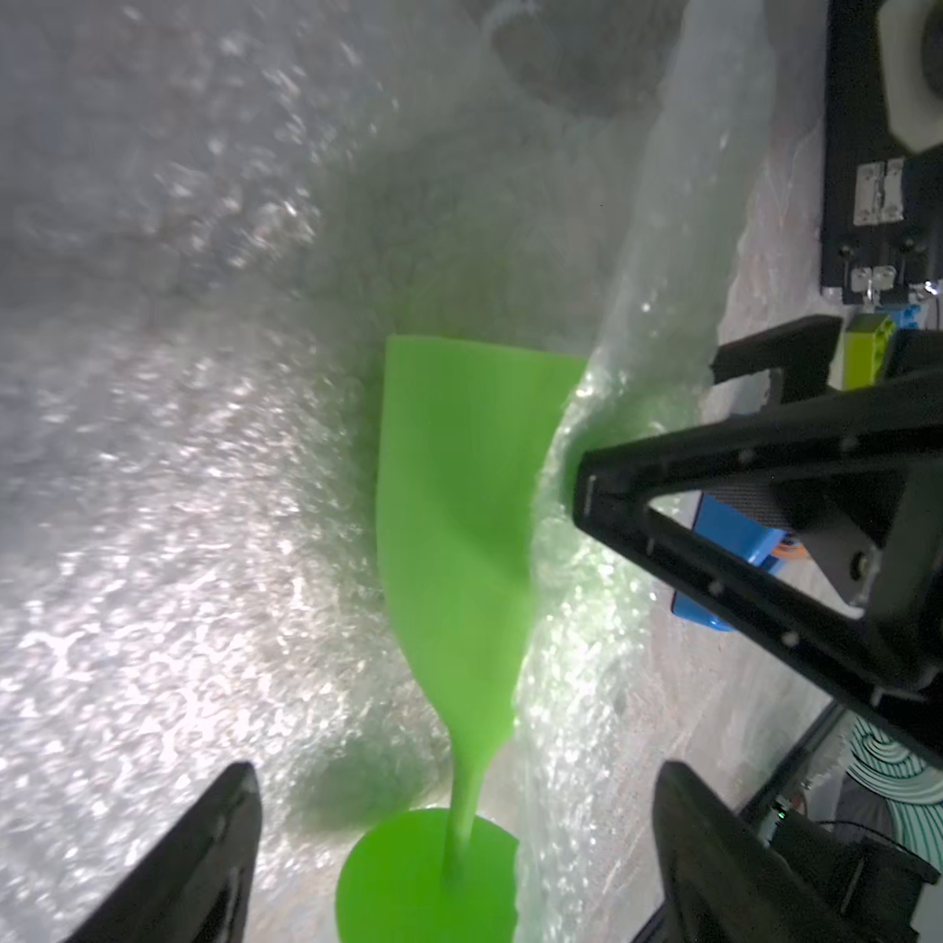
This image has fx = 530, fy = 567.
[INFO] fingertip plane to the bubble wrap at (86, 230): 6 cm
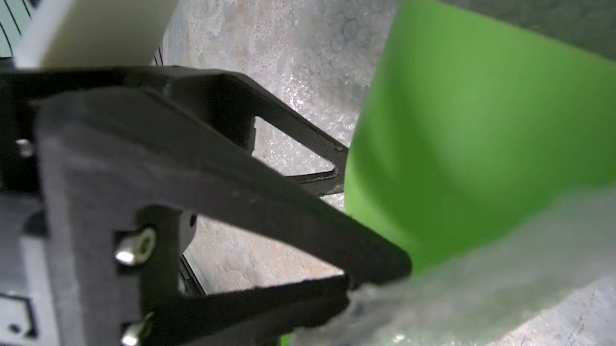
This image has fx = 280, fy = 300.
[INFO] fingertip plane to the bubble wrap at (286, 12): 18 cm
